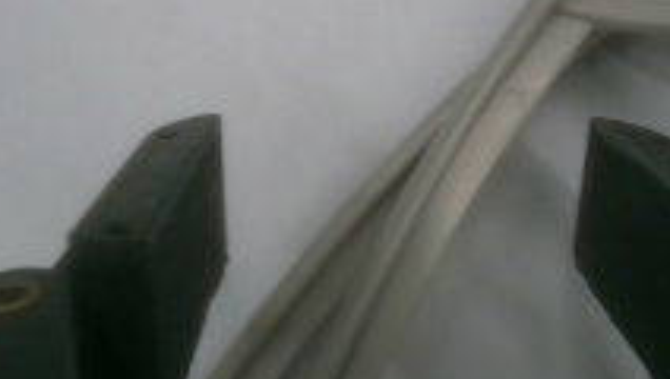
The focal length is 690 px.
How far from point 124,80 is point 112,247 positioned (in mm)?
78

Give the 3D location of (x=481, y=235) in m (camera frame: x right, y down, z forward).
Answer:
(0.025, 0.008, 0.120)

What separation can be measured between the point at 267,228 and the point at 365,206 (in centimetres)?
1.9

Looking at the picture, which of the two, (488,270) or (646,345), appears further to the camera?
(488,270)

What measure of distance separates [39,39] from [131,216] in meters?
0.089

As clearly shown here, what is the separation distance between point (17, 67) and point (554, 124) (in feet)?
0.356

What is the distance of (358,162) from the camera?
12.6 cm

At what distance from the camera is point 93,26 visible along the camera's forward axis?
14.1 cm

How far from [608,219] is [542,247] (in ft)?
0.105

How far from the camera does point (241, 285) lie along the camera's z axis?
12.6 centimetres

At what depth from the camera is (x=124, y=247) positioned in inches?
2.65

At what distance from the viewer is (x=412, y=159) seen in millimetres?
120

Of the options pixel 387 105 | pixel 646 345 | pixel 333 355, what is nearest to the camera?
pixel 646 345

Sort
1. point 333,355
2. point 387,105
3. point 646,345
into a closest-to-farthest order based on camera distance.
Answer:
point 646,345 → point 333,355 → point 387,105

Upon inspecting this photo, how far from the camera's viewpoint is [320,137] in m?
0.128

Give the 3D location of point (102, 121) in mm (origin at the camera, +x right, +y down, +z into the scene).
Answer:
(-46, -14, 136)

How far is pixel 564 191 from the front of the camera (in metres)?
0.119

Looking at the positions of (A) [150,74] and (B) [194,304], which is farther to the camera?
(A) [150,74]

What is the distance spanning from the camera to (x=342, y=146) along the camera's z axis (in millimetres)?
127

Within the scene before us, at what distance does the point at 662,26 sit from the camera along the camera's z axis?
0.330 feet

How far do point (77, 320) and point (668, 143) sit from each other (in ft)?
0.233

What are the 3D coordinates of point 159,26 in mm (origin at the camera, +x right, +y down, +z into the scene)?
(-36, -33, 138)
